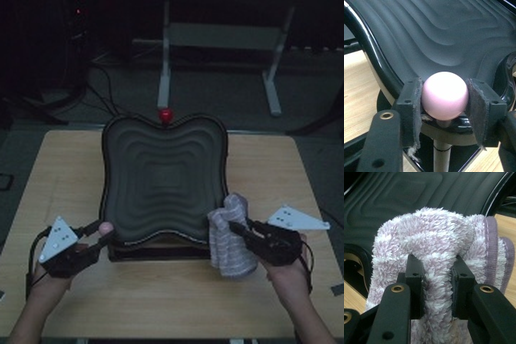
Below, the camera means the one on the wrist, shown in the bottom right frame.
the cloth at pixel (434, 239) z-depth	9.9 cm
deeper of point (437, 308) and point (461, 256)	Point (461, 256)
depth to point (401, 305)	6.1 cm
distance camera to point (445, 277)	9.1 cm
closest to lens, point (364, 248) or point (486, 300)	Point (486, 300)
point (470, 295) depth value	8.0 cm
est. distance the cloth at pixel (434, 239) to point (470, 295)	4.0 cm
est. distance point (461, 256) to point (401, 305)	6.6 cm
